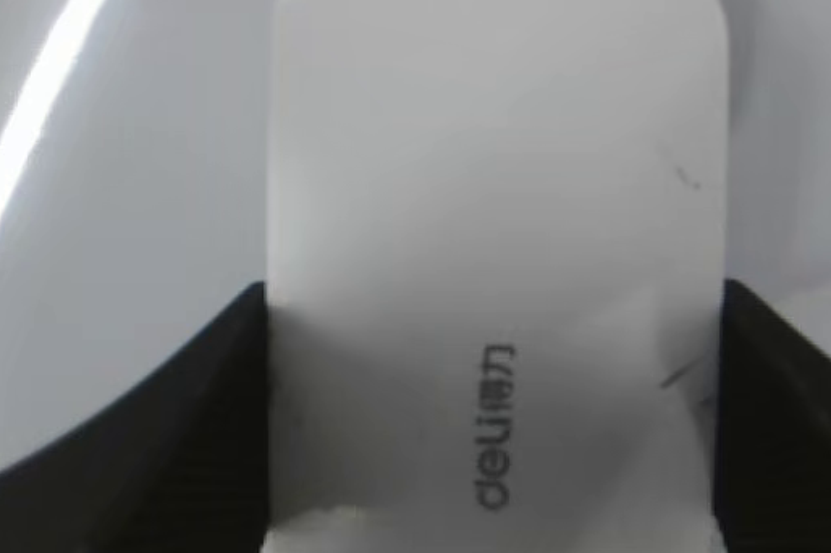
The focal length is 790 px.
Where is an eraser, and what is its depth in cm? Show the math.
Location: (497, 228)
Edge pixels: (267, 252), (723, 263)
Size in pixels = sqrt((723 - 267)^2 + (263 - 252)^2) = 456 px
Actual size ≈ 6.0 cm
Distance = focal length * actual size / size in pixels = 790 * 6.0 / 456 = 10.4 cm
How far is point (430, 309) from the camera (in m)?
0.104
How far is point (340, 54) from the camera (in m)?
0.103
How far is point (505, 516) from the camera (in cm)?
10.5
